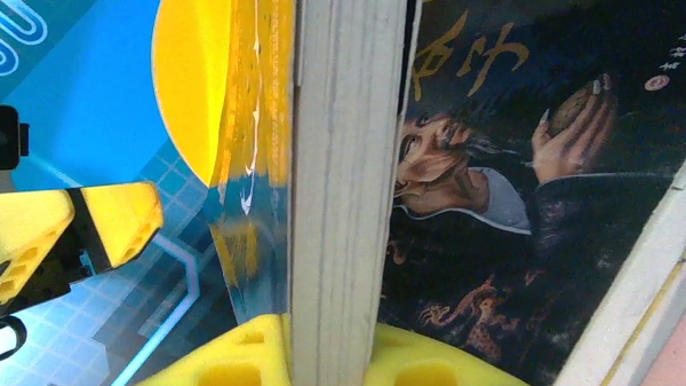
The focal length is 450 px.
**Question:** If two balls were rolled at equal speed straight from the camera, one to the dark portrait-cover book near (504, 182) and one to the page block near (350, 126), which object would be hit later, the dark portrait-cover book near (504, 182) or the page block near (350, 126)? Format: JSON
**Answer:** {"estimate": "the dark portrait-cover book"}

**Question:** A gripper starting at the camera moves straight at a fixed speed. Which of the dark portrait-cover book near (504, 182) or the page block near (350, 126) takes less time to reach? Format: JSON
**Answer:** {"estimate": "the page block"}

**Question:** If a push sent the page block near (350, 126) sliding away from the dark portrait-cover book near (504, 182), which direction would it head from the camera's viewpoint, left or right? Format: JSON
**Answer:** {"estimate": "left"}

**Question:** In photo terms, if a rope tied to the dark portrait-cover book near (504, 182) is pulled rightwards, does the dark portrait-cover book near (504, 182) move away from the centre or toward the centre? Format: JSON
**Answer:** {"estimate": "away from the centre"}

